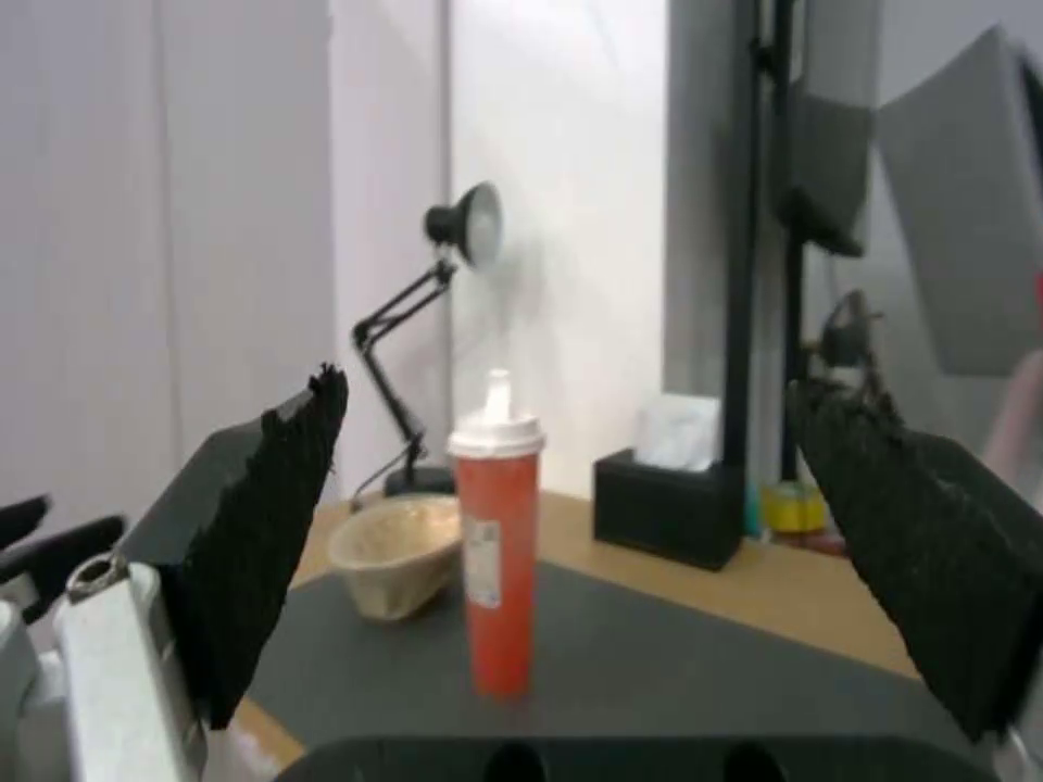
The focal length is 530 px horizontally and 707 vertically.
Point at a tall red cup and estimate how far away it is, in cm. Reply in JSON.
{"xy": [494, 443], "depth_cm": 44.8}
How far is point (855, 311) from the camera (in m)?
2.33
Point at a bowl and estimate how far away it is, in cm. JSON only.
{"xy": [407, 530], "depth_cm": 71.3}
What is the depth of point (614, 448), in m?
0.99
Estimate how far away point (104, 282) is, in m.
1.04
